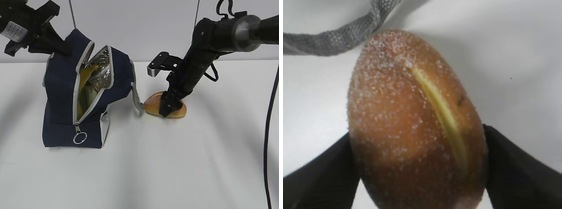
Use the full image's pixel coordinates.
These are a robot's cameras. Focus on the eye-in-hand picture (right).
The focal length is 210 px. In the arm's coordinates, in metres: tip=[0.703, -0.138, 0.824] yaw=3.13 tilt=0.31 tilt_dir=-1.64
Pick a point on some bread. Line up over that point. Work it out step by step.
Bread: at (414, 121)
Going straight down, the gripper lands at: (421, 141)
Error right in the picture ≈ -0.004 m
Error up in the picture ≈ 0.020 m
Picture right, in the arm's axes = (cos(yaw), sin(yaw)) = (cos(3.13), sin(3.13)) = (-1.000, 0.012)
Picture up, in the arm's axes = (-sin(yaw), cos(yaw)) = (-0.012, -1.000)
Move = error right · picture right + error up · picture up = -0.004 · (-1.000, 0.012) + 0.020 · (-0.012, -1.000) = (0.004, -0.020) m
Goal = tip + move = (0.703, -0.138) + (0.004, -0.020) = (0.707, -0.158) m
Distance to move = √(0.004² + (-0.020)²) = 0.02040 m
Already lined up (within 0.02 m)? 0.02040 ≥ 0.02, so no
